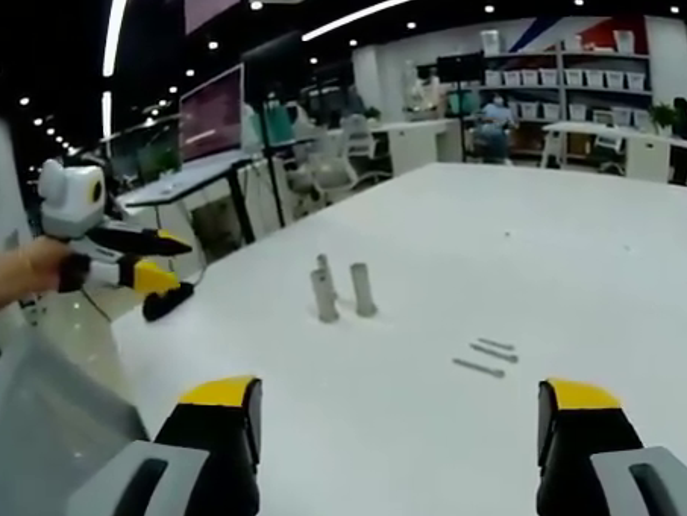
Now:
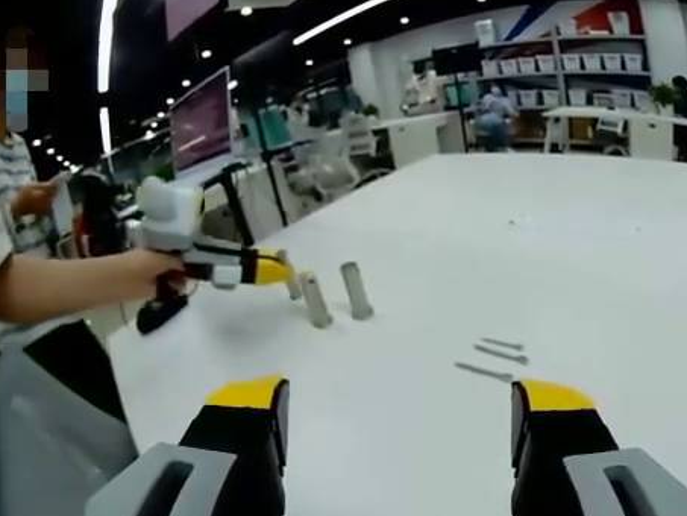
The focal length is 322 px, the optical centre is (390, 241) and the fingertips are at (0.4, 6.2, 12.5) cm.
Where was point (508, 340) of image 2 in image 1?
[501, 341]
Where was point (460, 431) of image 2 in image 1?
[457, 420]
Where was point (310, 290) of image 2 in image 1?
[320, 287]
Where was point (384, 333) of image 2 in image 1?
[388, 330]
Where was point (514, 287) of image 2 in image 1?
[508, 294]
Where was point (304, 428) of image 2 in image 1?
[307, 419]
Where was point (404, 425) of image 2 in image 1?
[406, 414]
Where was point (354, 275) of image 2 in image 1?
[361, 275]
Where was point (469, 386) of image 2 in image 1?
[466, 382]
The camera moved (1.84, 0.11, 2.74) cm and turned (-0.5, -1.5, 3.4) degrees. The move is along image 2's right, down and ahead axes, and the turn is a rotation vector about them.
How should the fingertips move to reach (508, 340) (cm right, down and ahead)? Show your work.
Same point in image 1: (501, 341)
Lens distortion: small
Without the rotation = (501, 341) rotated by (0.5, 1.5, -3.4) degrees = (516, 332)
Parallax in x = 516 − 508 = 8 px, too small to triangulate
Depth ≈ 28.2 cm
Right of the camera ≈ 11.2 cm
Down from the camera ≈ 9.3 cm
From the fingertips = (right, down, depth) − fingertips = (11.2, 9.3, 28.2) − (0.4, 6.2, 12.5) = (10.8, 3.1, 15.7) cm
Between the fingers? no
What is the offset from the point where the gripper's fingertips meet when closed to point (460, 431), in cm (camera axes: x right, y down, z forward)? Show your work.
Same point in image 1: (457, 420)
Lens distortion: too large to triangulate
Depth ≈ 20.4 cm
Right of the camera ≈ 5.2 cm
Down from the camera ≈ 14.0 cm
From the fingertips = (right, down, depth) − fingertips = (5.2, 14.0, 20.4) − (0.4, 6.2, 12.5) = (4.8, 7.8, 7.9) cm
Between the fingers? no
